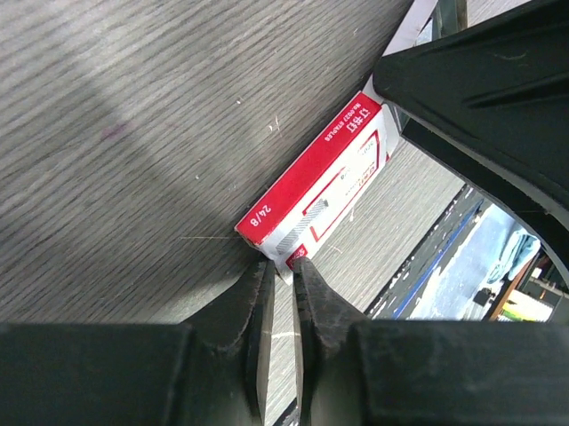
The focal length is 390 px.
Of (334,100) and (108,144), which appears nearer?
(108,144)

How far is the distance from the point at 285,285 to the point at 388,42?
0.359 feet

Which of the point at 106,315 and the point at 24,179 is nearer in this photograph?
the point at 24,179

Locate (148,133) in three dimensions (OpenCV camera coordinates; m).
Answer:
(-0.032, -0.019, 0.090)

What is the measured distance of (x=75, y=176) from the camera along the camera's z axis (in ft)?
0.269

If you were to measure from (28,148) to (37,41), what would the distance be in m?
0.020

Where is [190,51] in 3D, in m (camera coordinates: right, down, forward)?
(-0.022, -0.038, 0.089)

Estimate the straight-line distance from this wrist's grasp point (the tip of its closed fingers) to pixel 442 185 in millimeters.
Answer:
190

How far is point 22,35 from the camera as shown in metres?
0.065

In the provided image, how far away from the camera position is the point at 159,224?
10.5cm

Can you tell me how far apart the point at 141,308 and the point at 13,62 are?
0.238 feet

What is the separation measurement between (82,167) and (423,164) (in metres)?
0.203

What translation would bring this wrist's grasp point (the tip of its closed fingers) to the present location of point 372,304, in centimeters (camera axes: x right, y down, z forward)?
(6.9, 5.2, 14.5)

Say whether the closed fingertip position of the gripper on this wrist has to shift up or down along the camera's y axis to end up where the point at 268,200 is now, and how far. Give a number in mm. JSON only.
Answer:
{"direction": "up", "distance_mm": 23}

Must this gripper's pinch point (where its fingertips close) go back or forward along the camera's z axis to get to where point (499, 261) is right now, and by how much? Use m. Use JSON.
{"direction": "forward", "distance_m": 0.695}

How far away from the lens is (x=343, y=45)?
0.423 ft

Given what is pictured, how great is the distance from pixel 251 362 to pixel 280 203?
0.061m

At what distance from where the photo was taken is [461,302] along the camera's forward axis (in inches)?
25.75

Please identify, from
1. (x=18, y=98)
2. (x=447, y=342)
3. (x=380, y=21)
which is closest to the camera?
(x=447, y=342)

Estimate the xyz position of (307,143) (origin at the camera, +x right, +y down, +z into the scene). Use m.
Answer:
(0.008, -0.025, 0.138)

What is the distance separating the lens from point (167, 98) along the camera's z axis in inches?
3.54

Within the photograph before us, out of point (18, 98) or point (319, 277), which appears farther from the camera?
point (319, 277)

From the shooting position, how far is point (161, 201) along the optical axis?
10.2 centimetres

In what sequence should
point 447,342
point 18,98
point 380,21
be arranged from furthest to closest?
1. point 380,21
2. point 18,98
3. point 447,342

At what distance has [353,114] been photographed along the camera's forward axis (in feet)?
0.454

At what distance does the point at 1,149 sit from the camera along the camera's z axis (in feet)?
0.229
